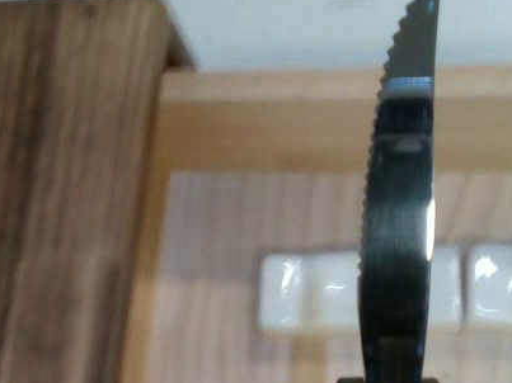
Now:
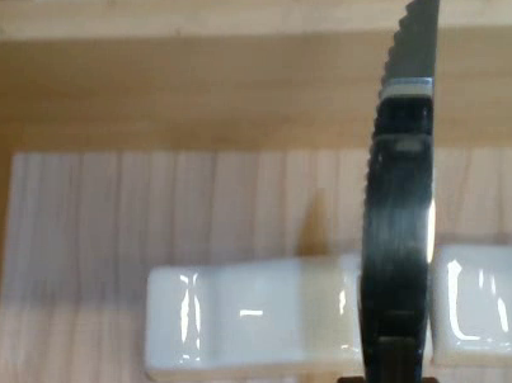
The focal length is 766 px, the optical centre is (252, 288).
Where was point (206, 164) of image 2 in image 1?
[308, 183]
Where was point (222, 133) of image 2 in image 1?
[319, 161]
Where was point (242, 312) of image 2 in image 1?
[327, 287]
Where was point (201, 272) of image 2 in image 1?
[299, 258]
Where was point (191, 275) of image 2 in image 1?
[291, 261]
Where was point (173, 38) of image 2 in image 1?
[294, 102]
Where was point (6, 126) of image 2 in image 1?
[168, 153]
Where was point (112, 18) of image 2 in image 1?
[255, 88]
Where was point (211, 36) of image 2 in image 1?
[320, 100]
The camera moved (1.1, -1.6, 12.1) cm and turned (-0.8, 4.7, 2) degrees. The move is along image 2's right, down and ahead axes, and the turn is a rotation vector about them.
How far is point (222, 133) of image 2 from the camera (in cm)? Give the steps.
In image 1: (319, 161)
Lens distortion: small
Without the rotation = (319, 161) rotated by (0.8, -4.7, -2) degrees = (251, 149)
Disparity in x = 251 - 222 = 29 px
Pixels from centre = 251 - 252 = -1 px
Depth = (focal length * move right - pixels from centre * move ahead) / disparity = (766 * 1.1 - (-1) * 12.1) / 29 = (842.6 - (-12.1)) / 29 = 854.7 / 29 = 29.5 cm
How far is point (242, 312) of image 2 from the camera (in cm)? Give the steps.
In image 1: (327, 287)
Lens distortion: small
Without the rotation = (327, 287) rotated by (0.8, -4.7, -2) degrees = (264, 275)
Disparity in y = 275 - 312 = -37 px
Pixels from centre = 275 - 288 = -13 px
Depth = (focal length * move down - pixels from centre * move ahead) / disparity = (766 * (-1.6) - (-13) * 12.1) / (-37) = (-1225.6 - (-157.3)) / (-37) = -1068.3 / (-37) = 28.9 cm
